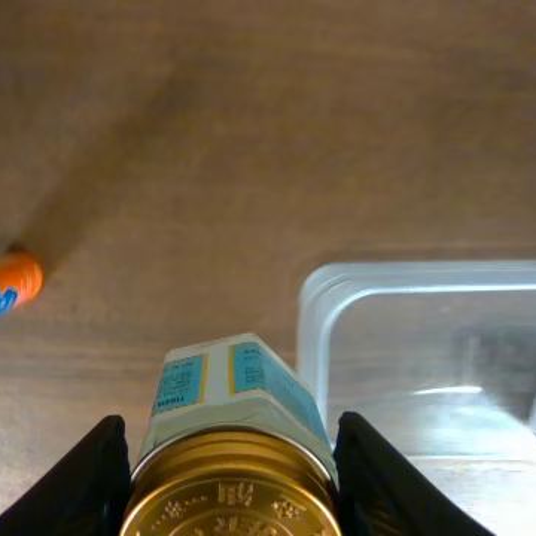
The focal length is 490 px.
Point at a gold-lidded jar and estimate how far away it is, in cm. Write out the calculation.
Pixel: (230, 481)
Opposite edges: (134, 480), (331, 480)
Span in pixels = 331 - 134 = 197 px
Physical span ≈ 3.1 cm
Depth = focal length × physical span / span in pixels = 490 × 3.1 / 197 = 7.7 cm
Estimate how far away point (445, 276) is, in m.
0.260
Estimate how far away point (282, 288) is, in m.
0.262
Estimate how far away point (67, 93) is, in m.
0.251
